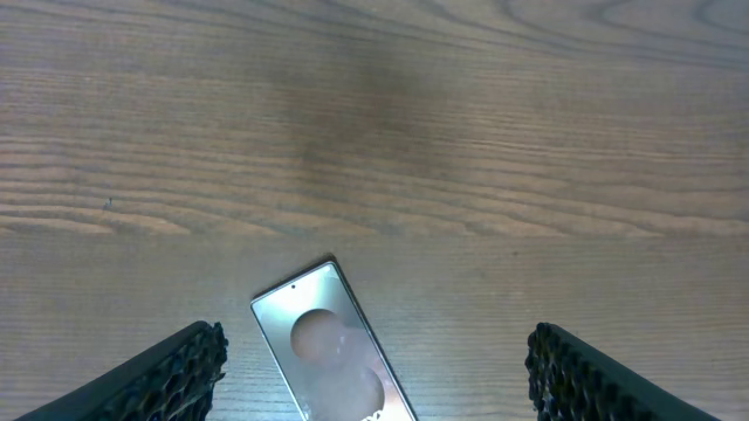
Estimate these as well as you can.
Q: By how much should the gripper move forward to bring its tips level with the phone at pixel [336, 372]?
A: 15.2 cm.
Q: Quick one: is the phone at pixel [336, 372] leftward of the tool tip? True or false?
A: true
